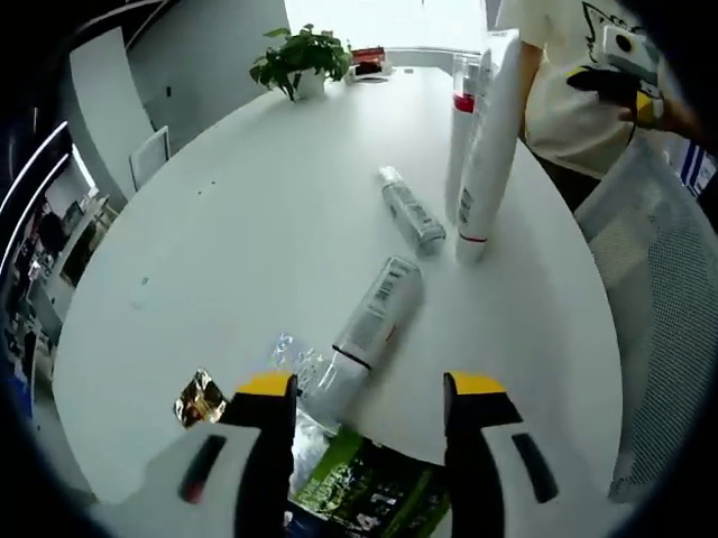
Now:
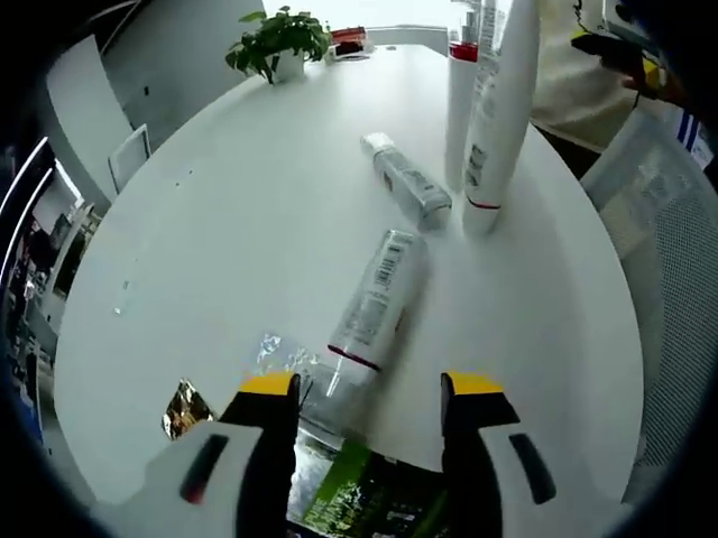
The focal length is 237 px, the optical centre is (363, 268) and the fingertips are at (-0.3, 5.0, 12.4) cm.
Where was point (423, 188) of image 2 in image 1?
[422, 222]
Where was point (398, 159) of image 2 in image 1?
[405, 193]
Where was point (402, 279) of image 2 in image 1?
[397, 300]
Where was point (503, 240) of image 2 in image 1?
[491, 267]
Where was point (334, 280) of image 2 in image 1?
[340, 294]
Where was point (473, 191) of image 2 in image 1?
[463, 226]
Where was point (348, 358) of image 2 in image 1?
[348, 357]
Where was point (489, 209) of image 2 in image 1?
[477, 241]
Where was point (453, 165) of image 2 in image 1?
[451, 198]
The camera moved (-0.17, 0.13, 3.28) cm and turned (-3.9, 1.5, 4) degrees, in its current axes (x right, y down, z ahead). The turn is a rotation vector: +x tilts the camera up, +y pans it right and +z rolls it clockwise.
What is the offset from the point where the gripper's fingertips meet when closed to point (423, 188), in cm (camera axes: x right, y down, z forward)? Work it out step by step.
Same point in image 1: (422, 222)
Lens distortion: too large to triangulate
Estimated depth ≈ 16.2 cm
Right of the camera ≈ 4.3 cm
Down from the camera ≈ -5.8 cm
Offset = (right, down, depth) − fingertips = (4.3, -5.8, 16.2) − (-0.3, 5.0, 12.4) = (4.6, -10.8, 3.8) cm
Between the fingers? no
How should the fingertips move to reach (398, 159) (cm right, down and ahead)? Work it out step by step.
Same point in image 1: (405, 193)
Lens distortion: too large to triangulate
Estimated depth ≈ 18.5 cm
Right of the camera ≈ 3.0 cm
Down from the camera ≈ -9.2 cm
Offset = (right, down, depth) − fingertips = (3.0, -9.2, 18.5) − (-0.3, 5.0, 12.4) = (3.3, -14.2, 6.1) cm
Between the fingers? no
